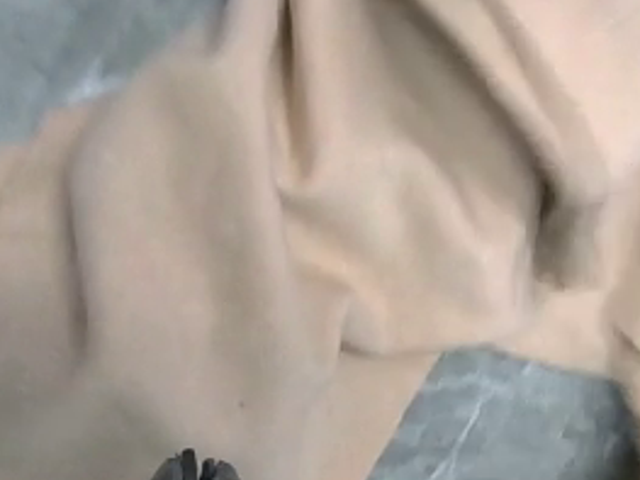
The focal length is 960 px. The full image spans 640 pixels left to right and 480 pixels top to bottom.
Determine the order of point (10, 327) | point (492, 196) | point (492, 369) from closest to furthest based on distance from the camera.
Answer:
point (10, 327) → point (492, 196) → point (492, 369)

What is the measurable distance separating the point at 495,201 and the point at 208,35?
0.069m

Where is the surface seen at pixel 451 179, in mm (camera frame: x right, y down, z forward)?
(27, -12, 205)

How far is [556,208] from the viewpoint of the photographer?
206 mm

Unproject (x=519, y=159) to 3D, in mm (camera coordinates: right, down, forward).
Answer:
(40, -16, 203)

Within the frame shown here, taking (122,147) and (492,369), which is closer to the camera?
(122,147)

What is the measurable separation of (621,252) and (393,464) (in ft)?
0.266

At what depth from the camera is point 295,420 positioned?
8.01 inches

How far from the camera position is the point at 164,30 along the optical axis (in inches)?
7.70

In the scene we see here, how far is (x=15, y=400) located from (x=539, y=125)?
0.114m

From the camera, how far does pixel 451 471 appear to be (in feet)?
0.816

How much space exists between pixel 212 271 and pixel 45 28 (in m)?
0.056

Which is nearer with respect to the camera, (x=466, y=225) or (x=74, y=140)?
(x=74, y=140)

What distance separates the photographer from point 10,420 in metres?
0.183

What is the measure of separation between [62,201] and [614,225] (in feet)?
0.463

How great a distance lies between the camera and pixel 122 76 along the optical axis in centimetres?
19.1

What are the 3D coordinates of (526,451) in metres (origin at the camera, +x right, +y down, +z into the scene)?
(0.057, 0.059, 0.263)

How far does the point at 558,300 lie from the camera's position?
0.818ft

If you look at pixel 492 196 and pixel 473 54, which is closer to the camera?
pixel 473 54

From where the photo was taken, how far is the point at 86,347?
0.187m

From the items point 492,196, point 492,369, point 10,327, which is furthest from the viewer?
point 492,369

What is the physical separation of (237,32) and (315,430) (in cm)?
8.7

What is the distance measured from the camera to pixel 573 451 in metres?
0.274
